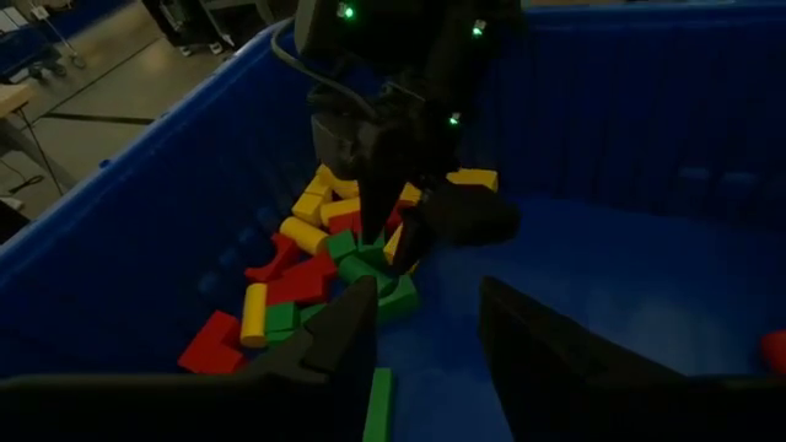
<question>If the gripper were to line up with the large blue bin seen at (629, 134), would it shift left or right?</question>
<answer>Right</answer>
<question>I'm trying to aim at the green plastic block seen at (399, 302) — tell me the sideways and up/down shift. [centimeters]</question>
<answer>Left: 0.7cm, then down: 14.8cm</answer>
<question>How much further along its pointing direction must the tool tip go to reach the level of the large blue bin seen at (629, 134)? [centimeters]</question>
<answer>26.2cm</answer>
